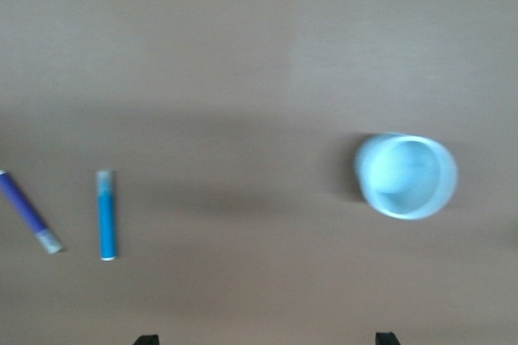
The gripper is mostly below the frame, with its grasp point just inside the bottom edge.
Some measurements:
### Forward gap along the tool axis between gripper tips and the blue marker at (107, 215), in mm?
About 345 mm along the axis.

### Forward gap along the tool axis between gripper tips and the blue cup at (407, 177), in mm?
About 312 mm along the axis.

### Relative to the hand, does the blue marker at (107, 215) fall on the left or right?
I'm going with left.

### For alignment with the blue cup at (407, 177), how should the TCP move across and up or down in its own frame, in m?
Move the gripper 0.162 m right and 0.062 m up.

